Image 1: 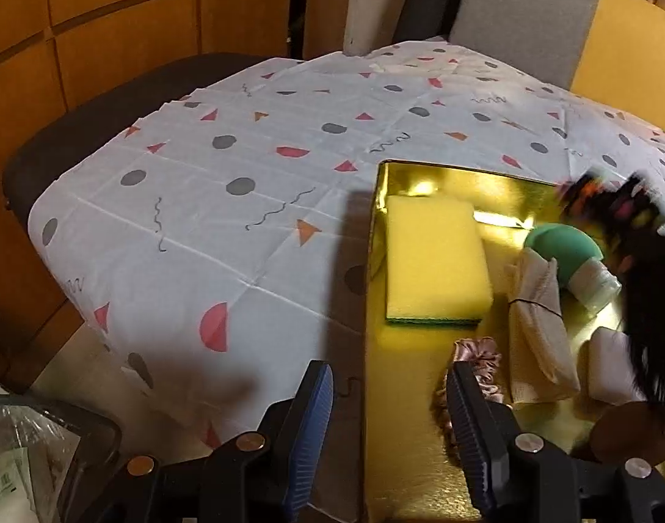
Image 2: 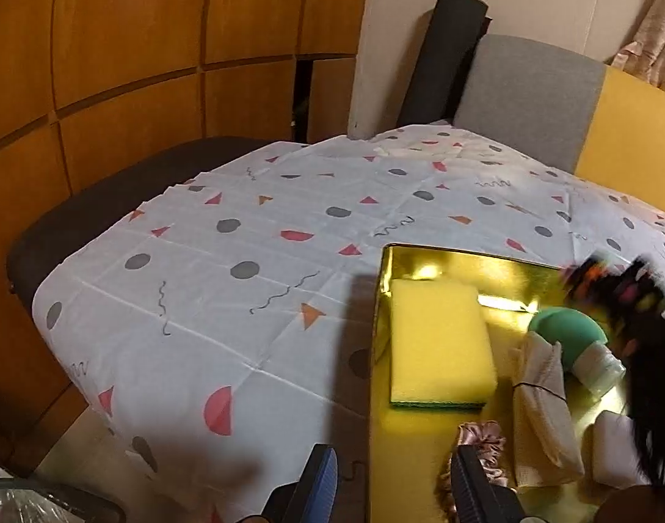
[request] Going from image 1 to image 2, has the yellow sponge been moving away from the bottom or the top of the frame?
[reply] The top
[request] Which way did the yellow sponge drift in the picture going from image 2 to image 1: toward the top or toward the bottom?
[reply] Toward the top
